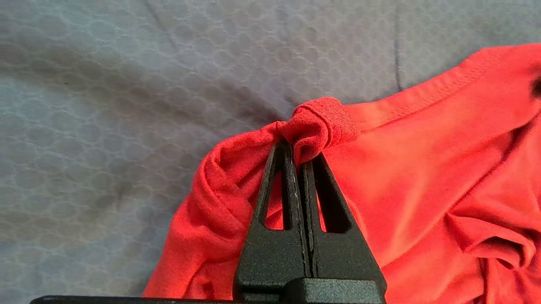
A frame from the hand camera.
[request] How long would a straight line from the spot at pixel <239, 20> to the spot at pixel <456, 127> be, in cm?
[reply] about 13.4 cm
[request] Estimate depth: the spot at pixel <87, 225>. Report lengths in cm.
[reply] about 9.8 cm
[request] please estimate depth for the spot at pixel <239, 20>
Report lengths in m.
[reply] about 0.108 m
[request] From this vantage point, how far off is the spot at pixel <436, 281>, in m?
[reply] about 0.160 m
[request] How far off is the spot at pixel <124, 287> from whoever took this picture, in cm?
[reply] about 10.4 cm
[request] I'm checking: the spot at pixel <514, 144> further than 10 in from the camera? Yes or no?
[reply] no
